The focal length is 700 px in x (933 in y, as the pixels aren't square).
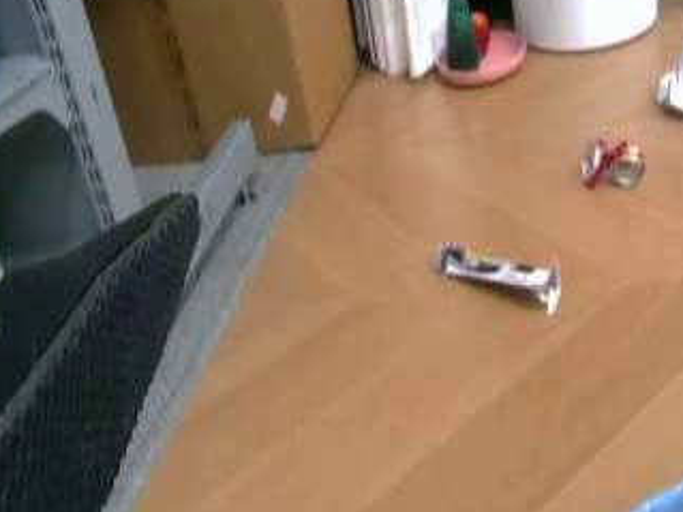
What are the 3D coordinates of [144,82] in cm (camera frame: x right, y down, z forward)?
(-38.9, -26.1, 141.9)

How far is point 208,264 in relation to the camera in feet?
3.858

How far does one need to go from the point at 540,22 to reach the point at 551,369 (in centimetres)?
87.1

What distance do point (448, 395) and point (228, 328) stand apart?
0.366 meters

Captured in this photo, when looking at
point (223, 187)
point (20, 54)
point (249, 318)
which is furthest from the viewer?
point (223, 187)

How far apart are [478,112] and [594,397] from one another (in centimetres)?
69.6

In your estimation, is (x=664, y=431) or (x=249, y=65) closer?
(x=664, y=431)

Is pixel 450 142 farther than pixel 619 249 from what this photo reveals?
Yes

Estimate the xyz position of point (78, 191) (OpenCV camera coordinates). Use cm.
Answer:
(-35.0, -6.5, 96.6)

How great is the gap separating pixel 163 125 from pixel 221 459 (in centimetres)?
74.6

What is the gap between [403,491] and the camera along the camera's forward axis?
2.429 ft

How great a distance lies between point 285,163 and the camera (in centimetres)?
138.1

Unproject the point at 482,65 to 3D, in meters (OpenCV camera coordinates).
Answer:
(0.315, -0.315, 1.488)

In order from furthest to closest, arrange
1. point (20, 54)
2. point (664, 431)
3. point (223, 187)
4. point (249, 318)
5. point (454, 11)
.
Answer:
1. point (454, 11)
2. point (223, 187)
3. point (249, 318)
4. point (20, 54)
5. point (664, 431)

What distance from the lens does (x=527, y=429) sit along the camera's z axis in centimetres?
75.0

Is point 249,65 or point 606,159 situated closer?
point 606,159

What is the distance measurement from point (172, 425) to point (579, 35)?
1.052m

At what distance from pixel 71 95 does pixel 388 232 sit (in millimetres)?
485

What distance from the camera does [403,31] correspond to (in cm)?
154.9

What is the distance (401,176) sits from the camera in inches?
48.94

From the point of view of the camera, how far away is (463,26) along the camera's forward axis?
145.1cm

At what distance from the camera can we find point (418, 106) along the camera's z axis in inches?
57.38

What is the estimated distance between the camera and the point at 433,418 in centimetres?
80.3
